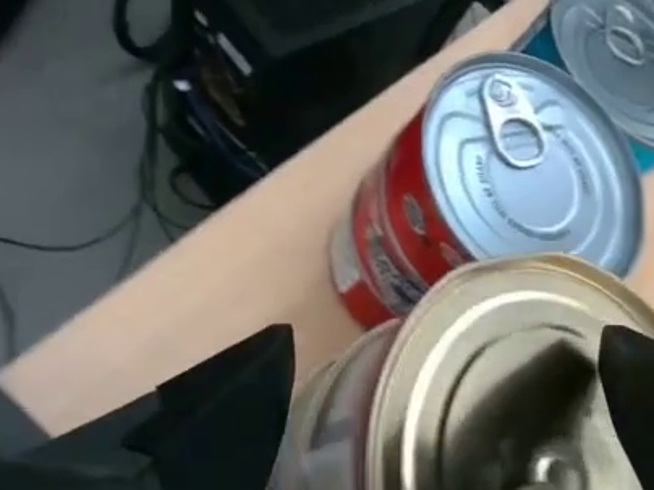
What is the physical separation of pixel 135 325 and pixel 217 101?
87.5 centimetres

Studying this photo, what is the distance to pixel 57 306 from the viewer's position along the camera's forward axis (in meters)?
1.05

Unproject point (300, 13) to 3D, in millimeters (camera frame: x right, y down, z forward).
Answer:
(-39, -366, 854)

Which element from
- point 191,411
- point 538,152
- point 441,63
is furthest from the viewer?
point 441,63

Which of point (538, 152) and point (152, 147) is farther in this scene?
point (152, 147)

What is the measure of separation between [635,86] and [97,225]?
1092 mm

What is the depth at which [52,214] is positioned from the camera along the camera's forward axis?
1.11m

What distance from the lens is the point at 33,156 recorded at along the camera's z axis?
1147mm

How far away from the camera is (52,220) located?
43.61 inches

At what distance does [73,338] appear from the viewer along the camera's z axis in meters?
0.19

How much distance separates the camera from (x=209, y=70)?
979 millimetres

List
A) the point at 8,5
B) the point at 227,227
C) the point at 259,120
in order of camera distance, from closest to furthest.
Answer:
the point at 227,227, the point at 259,120, the point at 8,5

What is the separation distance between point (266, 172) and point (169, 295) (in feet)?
2.80

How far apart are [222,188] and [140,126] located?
0.24 meters

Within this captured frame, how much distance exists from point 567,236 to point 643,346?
83 mm

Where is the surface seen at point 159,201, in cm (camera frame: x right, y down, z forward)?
(-35.0, -9.2, 117.6)

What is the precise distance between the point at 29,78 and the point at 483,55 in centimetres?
126.4

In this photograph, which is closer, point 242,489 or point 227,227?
point 242,489

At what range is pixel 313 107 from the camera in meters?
0.98

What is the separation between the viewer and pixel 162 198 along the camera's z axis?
1181mm

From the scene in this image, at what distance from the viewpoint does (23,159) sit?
3.738 feet

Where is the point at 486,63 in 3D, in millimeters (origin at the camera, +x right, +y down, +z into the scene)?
(54, -61, 174)
